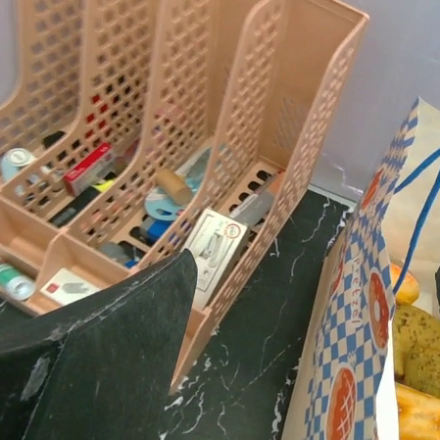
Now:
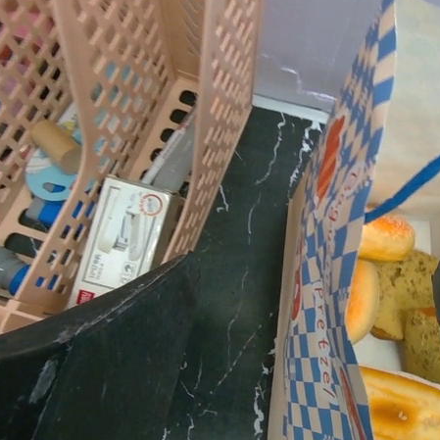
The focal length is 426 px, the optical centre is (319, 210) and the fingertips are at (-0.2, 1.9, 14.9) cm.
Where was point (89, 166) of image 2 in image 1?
[199, 196]
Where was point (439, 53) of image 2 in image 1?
out of view
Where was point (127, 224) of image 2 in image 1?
[213, 241]
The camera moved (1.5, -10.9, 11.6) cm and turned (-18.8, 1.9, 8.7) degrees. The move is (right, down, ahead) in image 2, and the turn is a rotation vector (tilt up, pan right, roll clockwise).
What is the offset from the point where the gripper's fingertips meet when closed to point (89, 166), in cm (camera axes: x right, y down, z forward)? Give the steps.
Match in image 1: (199, 196)
Lens distortion: small
Corrected for the turn = (199, 196) rotated by (18.8, -1.9, -8.7) degrees = (164, 70)
Parallax in y = 70 - 166 = -96 px
Pixels from centre = 70 - 210 = -140 px
Depth = (focal length * move down - pixels from centre * move ahead) / parallax = (426 * (-10.9) - (-140) * 11.6) / (-96) = (-4643.4 - (-1624)) / (-96) = -3019.4 / (-96) = 31.5 cm
Right of the camera ~ -17.2 cm
Down from the camera ~ -3.3 cm
Offset = (right, down, depth) - fingertips = (-17.2, -3.3, 31.5) - (-0.2, 1.9, 14.9) = (-17.0, -5.2, 16.6) cm
Between the fingers? no
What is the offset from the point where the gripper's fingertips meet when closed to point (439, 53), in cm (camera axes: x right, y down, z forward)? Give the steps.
Match in image 1: out of view, so can't triangulate
Depth ~ 19.7 cm
Right of the camera = (x - centre x) * depth / focal length = (439 - 319) * 19.7 / 426 = 5.5 cm
Down from the camera = (y - centre y) * depth / focal length = (53 - 210) * 19.7 / 426 = -7.3 cm
Offset = (right, down, depth) - fingertips = (5.5, -7.3, 19.7) - (-0.2, 1.9, 14.9) = (5.7, -9.2, 4.8) cm
Between the fingers? no
